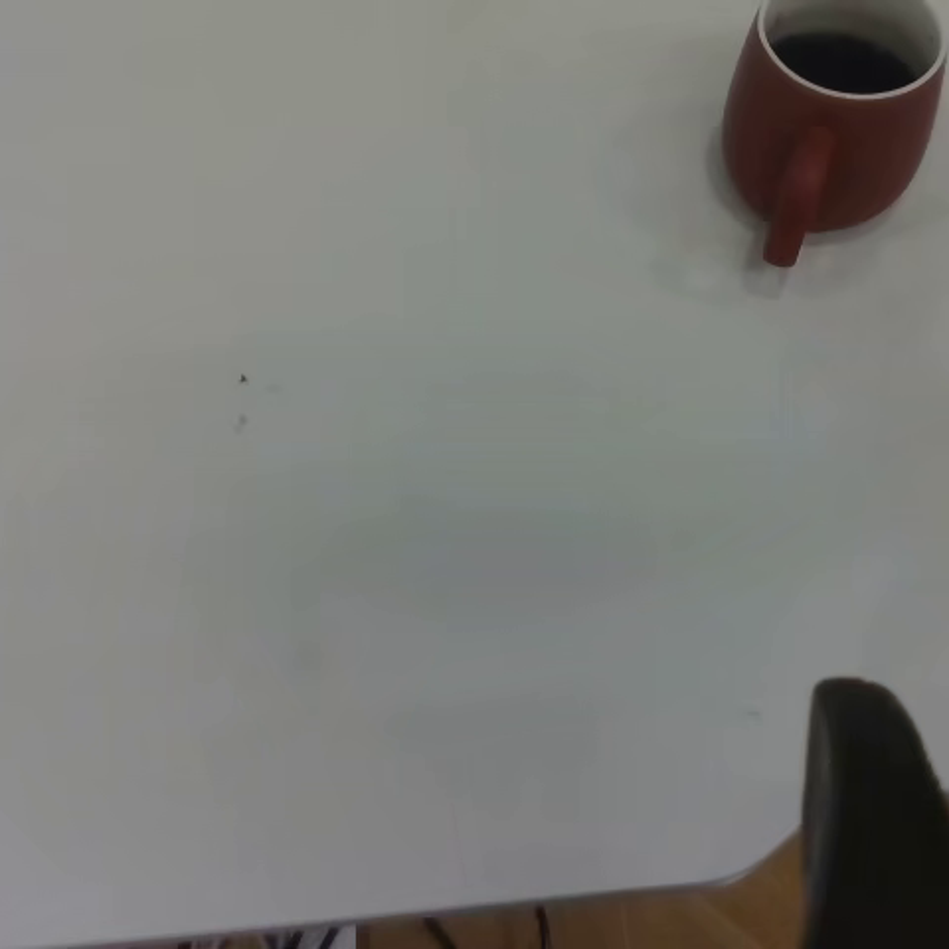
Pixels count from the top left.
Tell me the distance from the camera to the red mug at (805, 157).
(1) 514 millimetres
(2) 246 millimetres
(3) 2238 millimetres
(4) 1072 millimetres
(1) 514 millimetres
